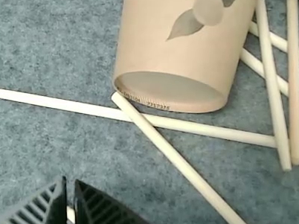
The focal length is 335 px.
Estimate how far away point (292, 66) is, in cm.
17.2
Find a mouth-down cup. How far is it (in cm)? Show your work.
Pixel: (191, 27)
Edge pixels: (121, 18), (245, 35)
Span in pixels = √((245 - 121)² + (35 - 18)²) = 125 px
Actual span ≈ 5.2 cm
Distance from the camera = focal length · actual span / span in pixels = 335 · 5.2 / 125 = 13.9 cm
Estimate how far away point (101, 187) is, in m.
0.16
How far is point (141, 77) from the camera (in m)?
0.14
